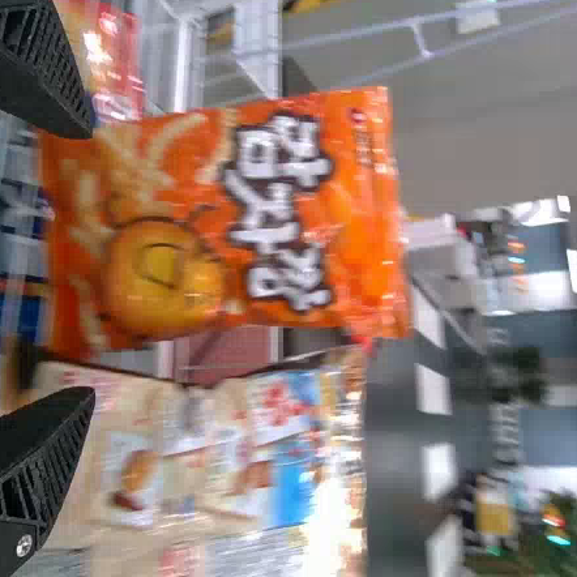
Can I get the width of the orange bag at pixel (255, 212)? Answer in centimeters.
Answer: 13.0 centimetres
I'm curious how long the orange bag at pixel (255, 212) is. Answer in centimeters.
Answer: 21.6 centimetres
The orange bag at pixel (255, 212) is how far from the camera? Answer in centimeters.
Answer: 29.7 centimetres
